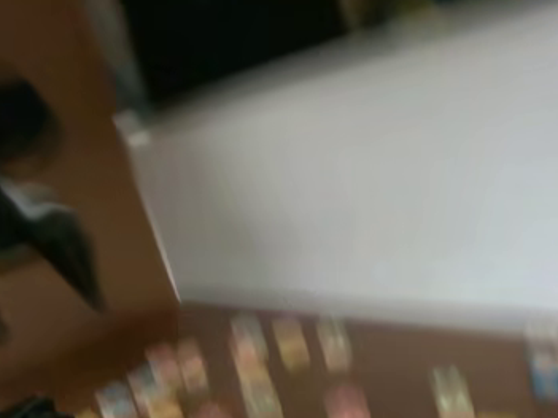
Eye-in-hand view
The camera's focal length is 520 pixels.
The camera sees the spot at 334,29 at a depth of 77.3 cm.
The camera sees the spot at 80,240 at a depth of 50.0 cm.
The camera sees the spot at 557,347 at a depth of 51.6 cm.
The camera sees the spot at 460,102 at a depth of 62.9 cm.
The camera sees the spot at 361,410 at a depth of 49.9 cm.
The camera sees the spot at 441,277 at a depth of 71.3 cm.
